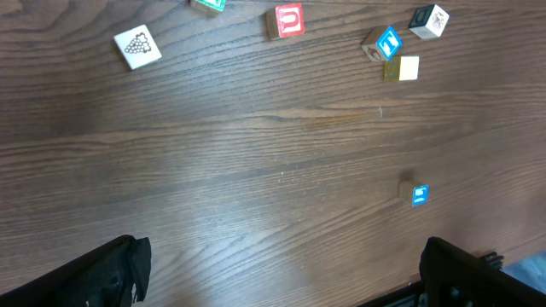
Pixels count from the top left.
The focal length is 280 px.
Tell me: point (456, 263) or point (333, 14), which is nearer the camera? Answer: point (456, 263)
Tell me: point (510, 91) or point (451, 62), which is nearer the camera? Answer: point (451, 62)
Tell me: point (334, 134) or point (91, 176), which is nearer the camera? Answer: point (91, 176)
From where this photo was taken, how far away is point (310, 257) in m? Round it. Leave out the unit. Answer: 0.43
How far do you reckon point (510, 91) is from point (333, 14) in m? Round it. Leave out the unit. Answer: 0.39
